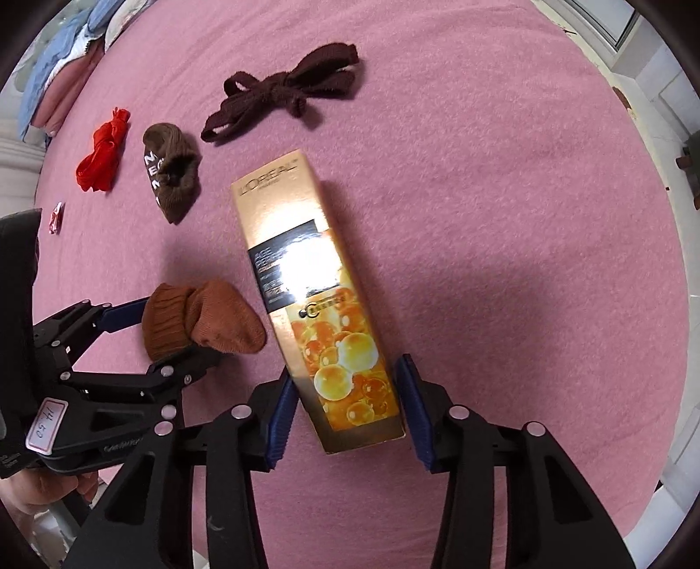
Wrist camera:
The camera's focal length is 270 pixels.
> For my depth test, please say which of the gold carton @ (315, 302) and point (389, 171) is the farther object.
point (389, 171)
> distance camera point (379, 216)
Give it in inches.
4.9 in
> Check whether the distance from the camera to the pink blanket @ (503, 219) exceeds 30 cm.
no
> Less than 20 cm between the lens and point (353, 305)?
yes
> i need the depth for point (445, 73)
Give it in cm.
11.2 cm
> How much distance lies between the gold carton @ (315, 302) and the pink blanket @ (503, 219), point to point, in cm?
9.6 cm
